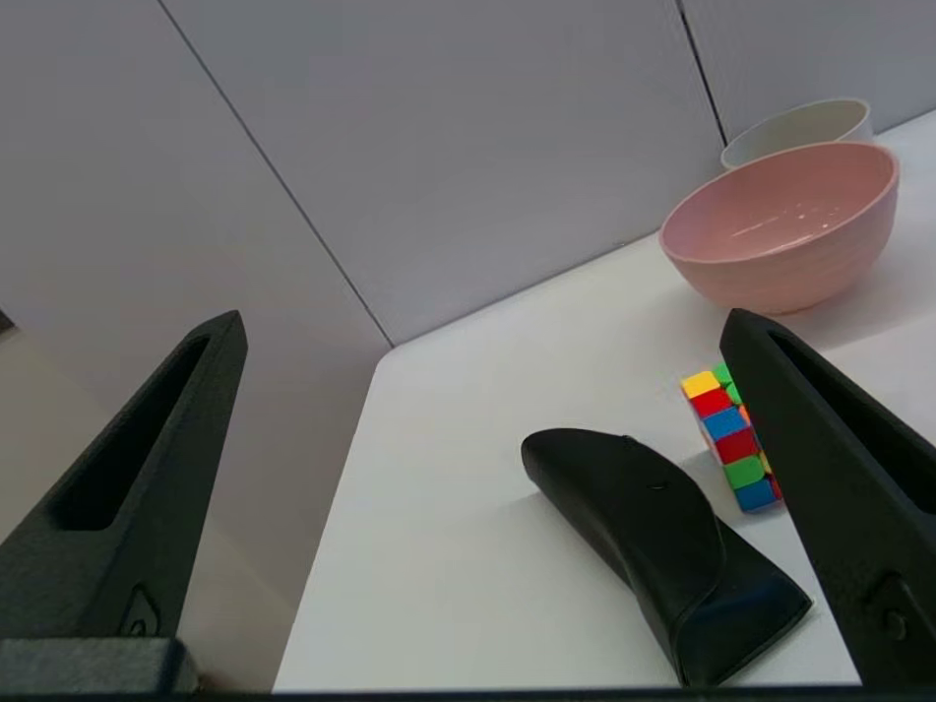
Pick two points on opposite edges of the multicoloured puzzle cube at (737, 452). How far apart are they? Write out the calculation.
True size ≈ 7.5 cm
Edge pixels: (702, 372), (761, 507)
Size in the image = √((761 − 702)² + (507 − 372)²) = 147 px
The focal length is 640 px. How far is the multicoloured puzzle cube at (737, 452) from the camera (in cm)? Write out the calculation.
Distance from the camera = focal length × true size / size in the image = 640 × 7.5 / 147 = 32.7 cm
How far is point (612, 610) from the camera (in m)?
0.326
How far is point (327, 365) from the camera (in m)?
0.764
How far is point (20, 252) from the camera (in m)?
0.709
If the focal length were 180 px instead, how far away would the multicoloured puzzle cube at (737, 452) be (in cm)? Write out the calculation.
Distance from the camera = focal length × true size / size in the image = 180 × 7.5 / 147 = 9.2 cm
